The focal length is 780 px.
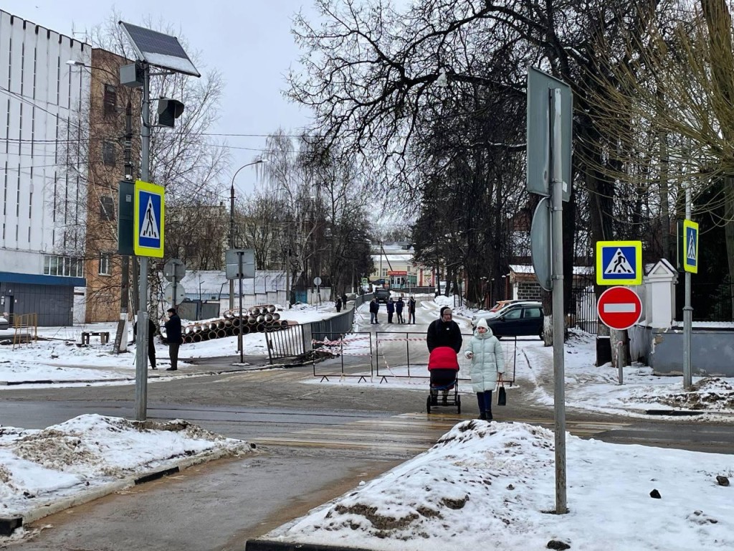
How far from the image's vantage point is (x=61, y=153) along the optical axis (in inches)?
1264

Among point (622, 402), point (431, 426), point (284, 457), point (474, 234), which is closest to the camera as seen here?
point (284, 457)

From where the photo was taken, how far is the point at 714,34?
33.4 feet

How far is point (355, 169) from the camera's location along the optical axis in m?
22.2

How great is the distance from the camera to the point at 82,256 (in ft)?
99.6

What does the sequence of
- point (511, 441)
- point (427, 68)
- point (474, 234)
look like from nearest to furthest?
point (511, 441), point (427, 68), point (474, 234)

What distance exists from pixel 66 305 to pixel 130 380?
32.4 m

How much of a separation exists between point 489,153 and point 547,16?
359cm

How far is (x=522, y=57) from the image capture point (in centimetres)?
1983

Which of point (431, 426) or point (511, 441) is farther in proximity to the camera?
point (431, 426)

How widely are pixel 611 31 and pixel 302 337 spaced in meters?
16.0

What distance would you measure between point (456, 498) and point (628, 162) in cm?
904

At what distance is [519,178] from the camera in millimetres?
21703

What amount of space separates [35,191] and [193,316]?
43.5 feet

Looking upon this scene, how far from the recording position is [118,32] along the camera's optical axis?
2903cm

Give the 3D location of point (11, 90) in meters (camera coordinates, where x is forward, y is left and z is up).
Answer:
(48.62, 22.23, 11.57)

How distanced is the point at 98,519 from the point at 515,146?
16.1 m

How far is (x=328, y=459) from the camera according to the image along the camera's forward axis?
9258mm

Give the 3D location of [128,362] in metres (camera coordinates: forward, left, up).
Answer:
(24.88, 7.62, -2.78)

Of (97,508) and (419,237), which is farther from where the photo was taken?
(419,237)

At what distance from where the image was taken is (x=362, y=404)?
15.6 metres

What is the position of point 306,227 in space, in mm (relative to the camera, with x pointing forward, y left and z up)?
(65062, 5062, 4044)

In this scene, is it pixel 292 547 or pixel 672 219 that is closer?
pixel 292 547
